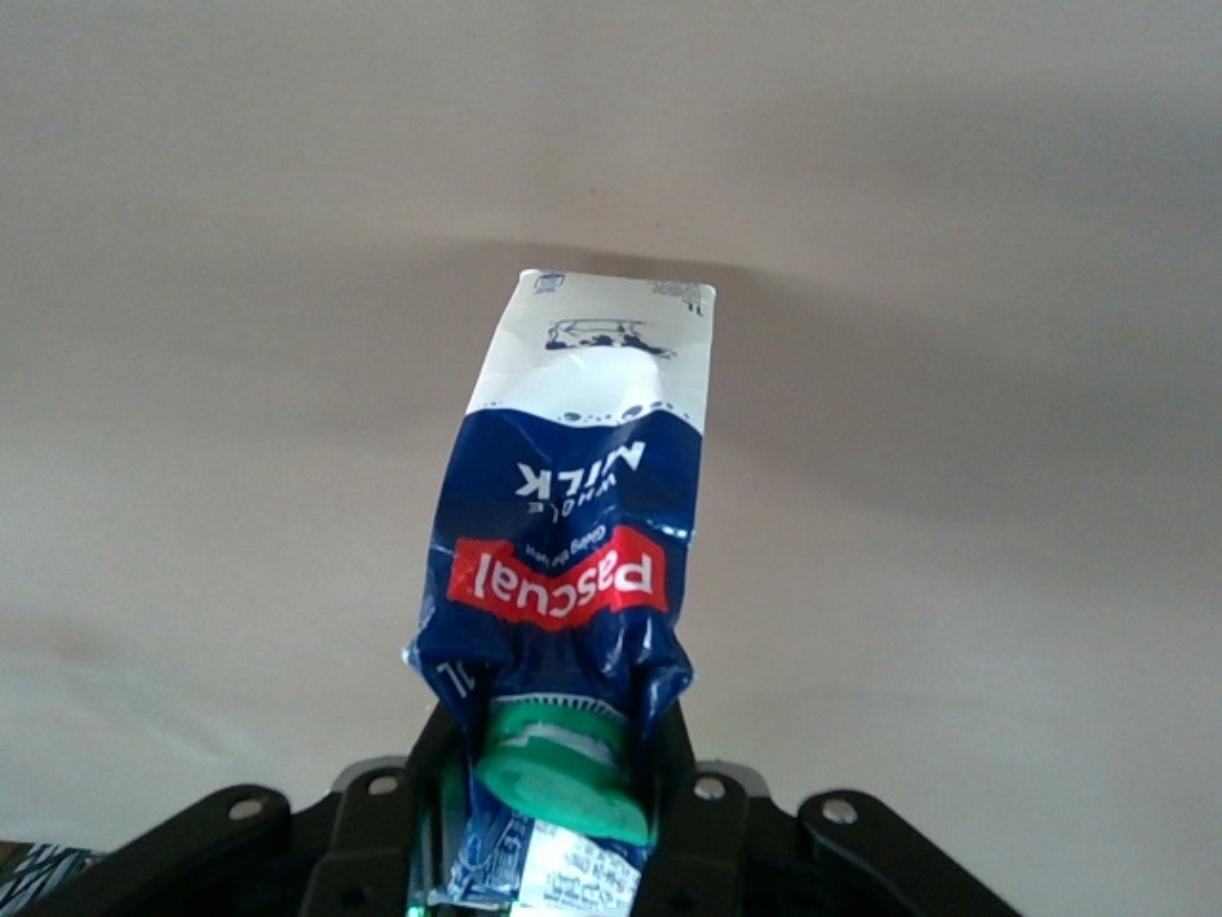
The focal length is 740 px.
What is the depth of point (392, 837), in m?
0.10
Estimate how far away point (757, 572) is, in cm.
43.7
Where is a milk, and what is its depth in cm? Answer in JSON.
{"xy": [573, 499], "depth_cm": 16.9}
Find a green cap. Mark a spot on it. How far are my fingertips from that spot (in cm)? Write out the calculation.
Where the fingertips would meet: at (566, 730), depth ≈ 16.4 cm
Green cap: at (556, 765), depth ≈ 12.8 cm
Ahead = object depth - fingertip depth = 12.8 - 16.4 = -3.6 cm
Right of the fingertips ≈ 0.1 cm
Down from the fingertips ≈ -0.7 cm
Distance = sqrt(ahead^2 + right^2 + down^2) = sqrt((-3.6)^2 + 0.1^2 + (-0.7)^2) = 3.7 cm
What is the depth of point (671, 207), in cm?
31.8
